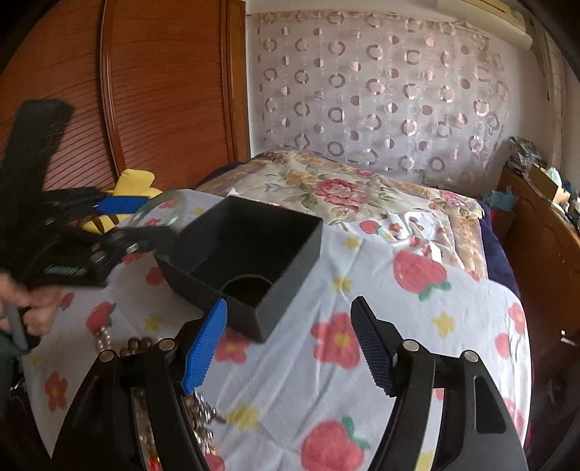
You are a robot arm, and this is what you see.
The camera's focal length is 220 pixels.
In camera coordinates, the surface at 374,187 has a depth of 105.0cm.
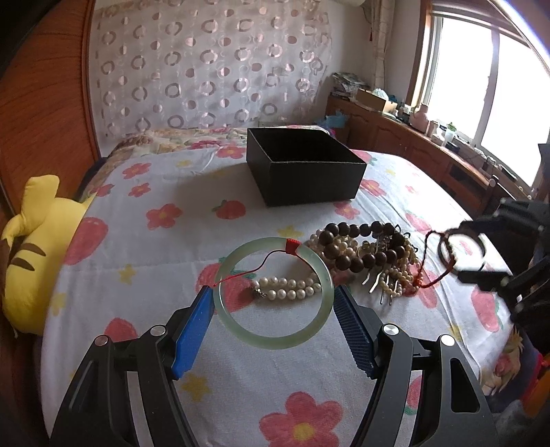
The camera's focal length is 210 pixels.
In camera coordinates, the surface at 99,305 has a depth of 12.7cm.
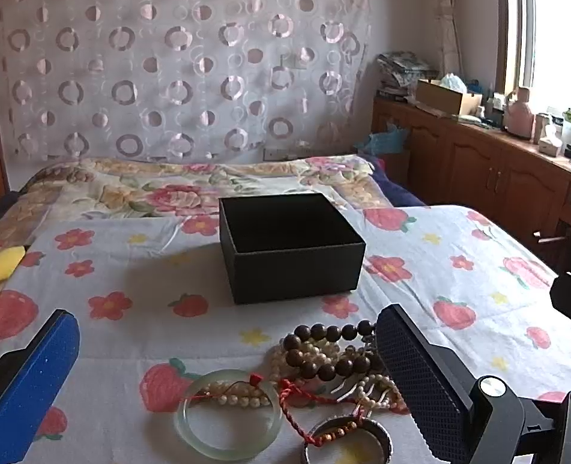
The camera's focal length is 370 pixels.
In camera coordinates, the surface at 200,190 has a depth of 127.1cm.
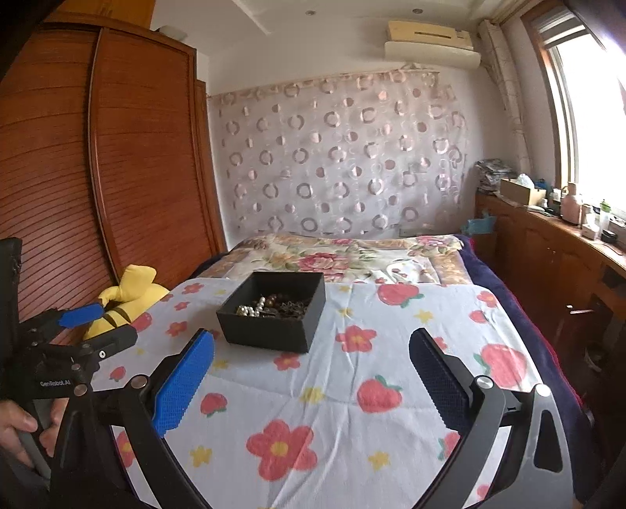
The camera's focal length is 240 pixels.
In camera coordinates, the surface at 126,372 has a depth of 25.9cm.
